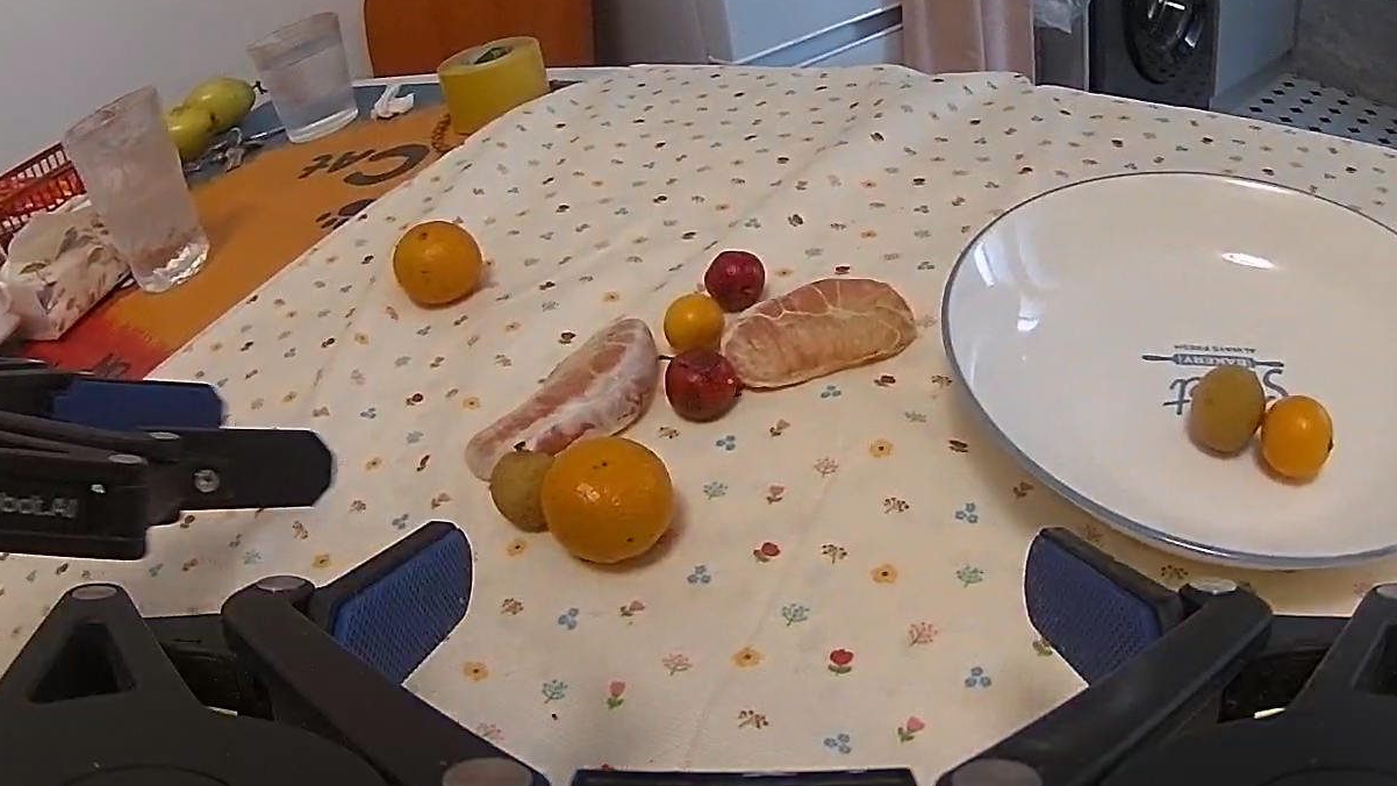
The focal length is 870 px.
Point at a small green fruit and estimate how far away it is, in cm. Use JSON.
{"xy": [520, 487], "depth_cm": 27.0}
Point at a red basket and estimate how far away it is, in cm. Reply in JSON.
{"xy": [12, 214], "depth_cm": 53.8}
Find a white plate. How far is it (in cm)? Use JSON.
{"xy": [1069, 278], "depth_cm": 32.0}
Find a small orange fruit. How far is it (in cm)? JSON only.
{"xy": [1296, 437], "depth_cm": 22.7}
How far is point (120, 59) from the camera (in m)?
1.026
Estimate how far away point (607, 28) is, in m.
1.254
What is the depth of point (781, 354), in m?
0.321
